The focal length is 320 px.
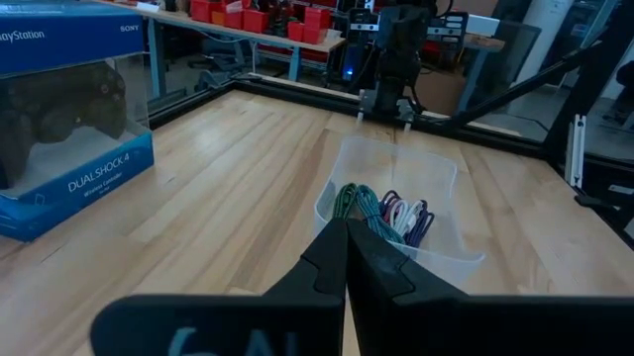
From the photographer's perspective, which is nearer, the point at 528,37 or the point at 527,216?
the point at 527,216

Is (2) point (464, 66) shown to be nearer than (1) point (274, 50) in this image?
Yes

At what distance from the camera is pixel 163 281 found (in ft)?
0.85

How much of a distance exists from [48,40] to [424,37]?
1.511ft

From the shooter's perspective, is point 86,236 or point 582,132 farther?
point 582,132

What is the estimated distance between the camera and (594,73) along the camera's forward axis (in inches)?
23.52

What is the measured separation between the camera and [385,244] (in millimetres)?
83

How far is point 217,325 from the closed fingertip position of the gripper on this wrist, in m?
0.08

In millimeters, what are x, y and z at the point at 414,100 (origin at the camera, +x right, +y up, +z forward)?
(218, 186, 731)

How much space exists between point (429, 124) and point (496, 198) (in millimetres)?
263

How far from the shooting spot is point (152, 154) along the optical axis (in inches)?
15.95

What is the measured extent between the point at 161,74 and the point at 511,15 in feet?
14.20

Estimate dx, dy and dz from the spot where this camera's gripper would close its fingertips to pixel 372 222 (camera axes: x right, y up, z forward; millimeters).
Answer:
(45, -23, 222)

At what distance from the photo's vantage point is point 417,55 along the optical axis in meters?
0.65

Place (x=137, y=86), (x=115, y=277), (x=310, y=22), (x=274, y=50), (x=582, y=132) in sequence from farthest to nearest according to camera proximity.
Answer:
(x=274, y=50)
(x=310, y=22)
(x=582, y=132)
(x=137, y=86)
(x=115, y=277)

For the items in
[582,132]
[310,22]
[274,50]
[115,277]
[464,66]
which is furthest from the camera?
[274,50]

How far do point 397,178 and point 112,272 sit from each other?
385mm

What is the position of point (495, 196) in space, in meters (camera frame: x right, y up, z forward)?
(0.281, -0.024, 0.508)

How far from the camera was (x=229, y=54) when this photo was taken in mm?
3338

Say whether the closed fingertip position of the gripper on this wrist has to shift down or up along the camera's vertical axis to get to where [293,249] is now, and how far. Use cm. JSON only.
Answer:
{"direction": "down", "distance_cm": 4.9}

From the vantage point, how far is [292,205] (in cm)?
38.8

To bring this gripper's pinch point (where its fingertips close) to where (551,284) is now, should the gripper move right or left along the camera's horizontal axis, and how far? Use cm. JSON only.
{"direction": "right", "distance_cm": 24.2}

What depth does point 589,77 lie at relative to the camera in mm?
605

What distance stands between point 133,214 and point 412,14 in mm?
456

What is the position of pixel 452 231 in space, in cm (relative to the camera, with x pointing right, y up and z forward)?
(16.5, -6.3, 39.7)

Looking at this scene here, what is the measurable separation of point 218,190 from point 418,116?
51.2 cm

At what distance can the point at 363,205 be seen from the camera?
1.185 feet
